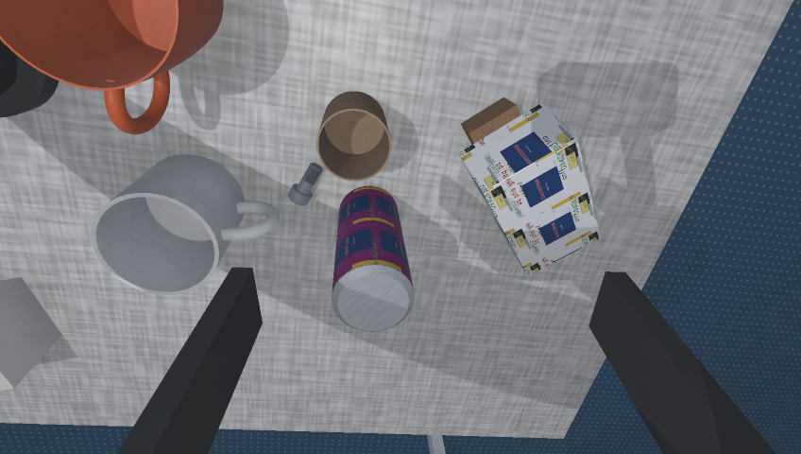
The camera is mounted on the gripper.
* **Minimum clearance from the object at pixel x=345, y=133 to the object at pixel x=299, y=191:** 2.0 centimetres
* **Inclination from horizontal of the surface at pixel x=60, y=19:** 86 deg
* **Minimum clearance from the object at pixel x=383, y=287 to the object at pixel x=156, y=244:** 4.6 centimetres
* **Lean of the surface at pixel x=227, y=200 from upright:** 0 deg
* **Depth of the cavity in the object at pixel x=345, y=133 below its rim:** 5.7 centimetres
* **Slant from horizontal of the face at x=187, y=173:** 90 deg
